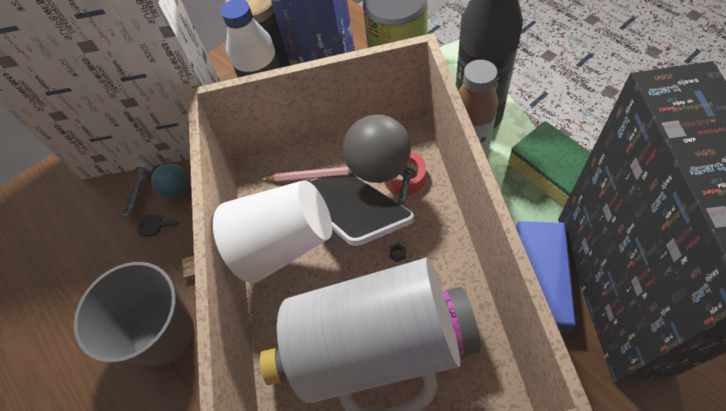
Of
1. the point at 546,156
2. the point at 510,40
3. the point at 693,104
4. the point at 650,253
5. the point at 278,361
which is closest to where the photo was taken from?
the point at 693,104

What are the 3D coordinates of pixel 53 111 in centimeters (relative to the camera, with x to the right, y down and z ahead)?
(-32.2, -9.8, 52.1)

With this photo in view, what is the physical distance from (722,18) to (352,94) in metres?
1.902

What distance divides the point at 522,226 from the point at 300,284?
0.234 m

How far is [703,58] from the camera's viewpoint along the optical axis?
1731mm

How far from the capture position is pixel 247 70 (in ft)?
1.819

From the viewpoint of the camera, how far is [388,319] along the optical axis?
0.334 m

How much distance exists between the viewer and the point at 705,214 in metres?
0.287

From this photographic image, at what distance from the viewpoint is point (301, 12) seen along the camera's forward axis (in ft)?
1.814

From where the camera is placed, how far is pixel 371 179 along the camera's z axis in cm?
47.9

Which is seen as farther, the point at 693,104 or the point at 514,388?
the point at 514,388

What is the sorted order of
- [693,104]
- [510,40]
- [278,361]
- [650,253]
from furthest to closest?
[510,40] > [278,361] > [650,253] > [693,104]

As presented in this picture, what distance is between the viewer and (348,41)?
0.632 meters

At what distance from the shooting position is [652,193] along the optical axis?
33.8 cm

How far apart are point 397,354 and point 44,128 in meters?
0.457

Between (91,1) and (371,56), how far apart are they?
0.841 feet

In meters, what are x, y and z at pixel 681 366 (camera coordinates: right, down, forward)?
(0.258, 0.131, 0.406)

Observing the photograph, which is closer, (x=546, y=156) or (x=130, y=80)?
(x=130, y=80)

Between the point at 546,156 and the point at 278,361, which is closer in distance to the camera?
the point at 278,361

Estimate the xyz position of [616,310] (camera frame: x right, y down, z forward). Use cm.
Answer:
(21.2, 8.8, 41.8)

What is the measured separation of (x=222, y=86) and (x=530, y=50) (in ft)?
5.196

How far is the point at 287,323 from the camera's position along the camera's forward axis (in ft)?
1.172

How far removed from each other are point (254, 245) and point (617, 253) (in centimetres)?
30.0
